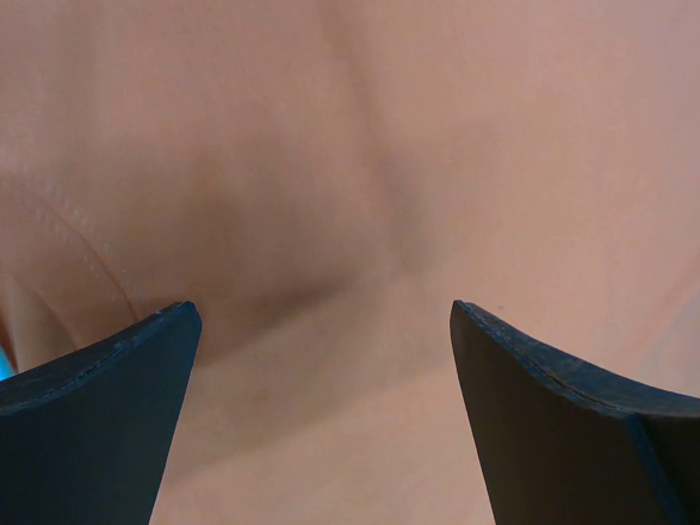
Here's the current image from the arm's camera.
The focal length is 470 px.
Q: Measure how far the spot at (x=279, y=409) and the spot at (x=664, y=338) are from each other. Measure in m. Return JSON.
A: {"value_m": 0.225}
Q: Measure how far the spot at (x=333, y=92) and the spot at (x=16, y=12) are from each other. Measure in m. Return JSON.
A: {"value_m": 0.085}
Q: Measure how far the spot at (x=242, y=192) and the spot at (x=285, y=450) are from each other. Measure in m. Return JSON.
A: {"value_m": 0.105}
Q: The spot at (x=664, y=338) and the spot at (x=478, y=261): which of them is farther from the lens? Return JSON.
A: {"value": "spot at (x=664, y=338)"}
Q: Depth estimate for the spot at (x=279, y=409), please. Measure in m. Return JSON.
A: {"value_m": 0.178}
